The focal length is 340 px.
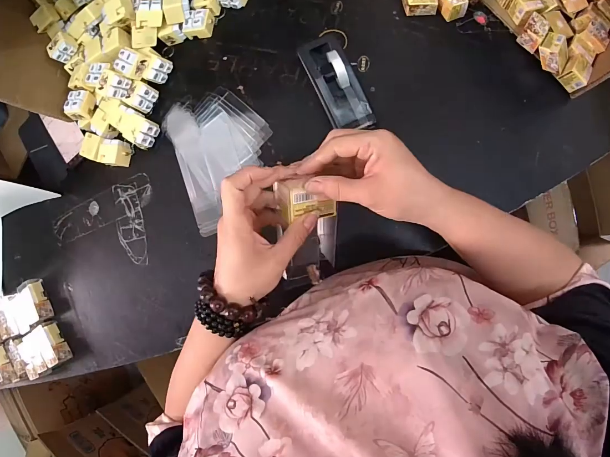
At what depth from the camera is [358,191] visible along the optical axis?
285 mm

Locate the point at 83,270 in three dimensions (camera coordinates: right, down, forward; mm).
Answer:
(-424, 87, 553)

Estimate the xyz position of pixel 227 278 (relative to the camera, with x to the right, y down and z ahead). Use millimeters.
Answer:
(-70, 46, 303)

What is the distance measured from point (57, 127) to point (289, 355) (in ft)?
1.971

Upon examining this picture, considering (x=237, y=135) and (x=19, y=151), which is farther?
(x=19, y=151)

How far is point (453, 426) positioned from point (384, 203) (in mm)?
186

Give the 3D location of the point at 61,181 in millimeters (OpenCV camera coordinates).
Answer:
(-502, -91, 567)

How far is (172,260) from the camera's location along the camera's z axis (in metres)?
0.510

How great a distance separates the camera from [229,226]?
0.952 ft

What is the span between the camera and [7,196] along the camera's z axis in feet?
1.927

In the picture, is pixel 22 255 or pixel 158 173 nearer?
pixel 158 173

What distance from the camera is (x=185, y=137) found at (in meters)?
0.498

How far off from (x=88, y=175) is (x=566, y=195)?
3.675 feet

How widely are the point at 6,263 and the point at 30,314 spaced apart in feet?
0.675

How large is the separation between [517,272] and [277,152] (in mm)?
354

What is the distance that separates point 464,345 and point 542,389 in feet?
0.216

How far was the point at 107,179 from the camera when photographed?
1.756 feet

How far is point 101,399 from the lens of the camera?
1038mm

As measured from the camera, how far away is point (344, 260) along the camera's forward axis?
1.634ft

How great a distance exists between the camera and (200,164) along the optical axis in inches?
19.35
